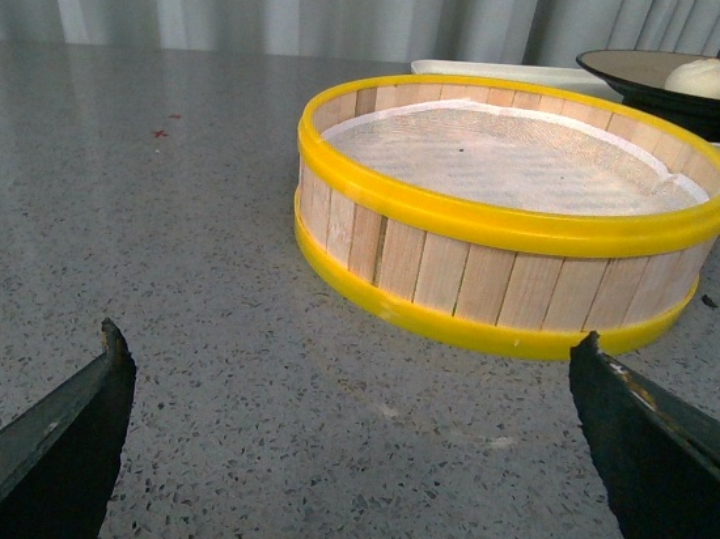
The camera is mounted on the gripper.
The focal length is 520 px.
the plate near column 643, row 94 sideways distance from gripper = 24.4 cm to the right
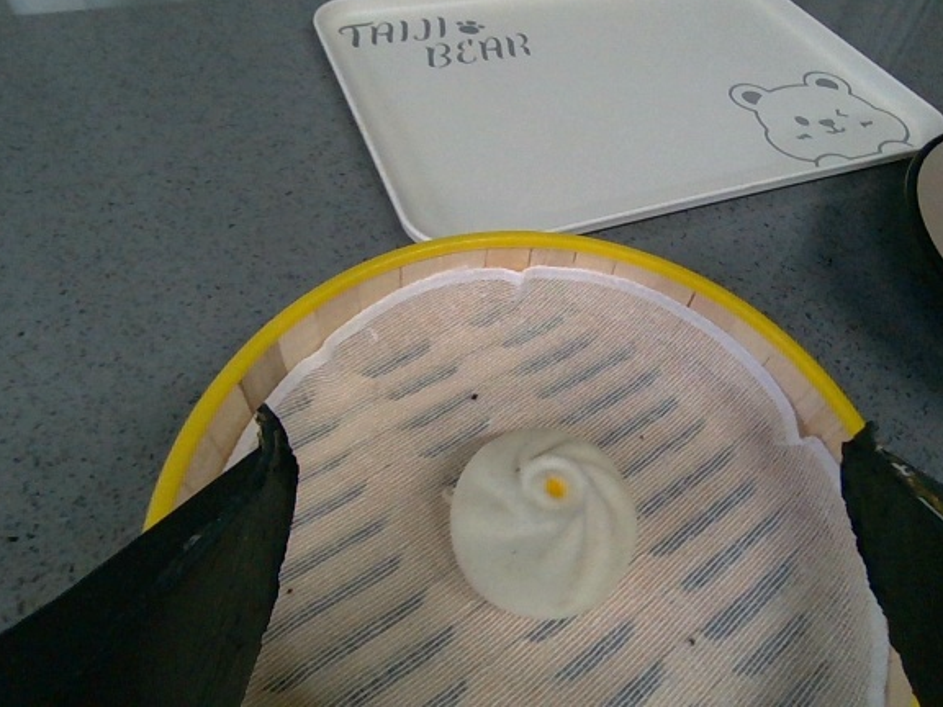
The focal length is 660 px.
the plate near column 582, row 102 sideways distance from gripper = 4.3 cm to the right
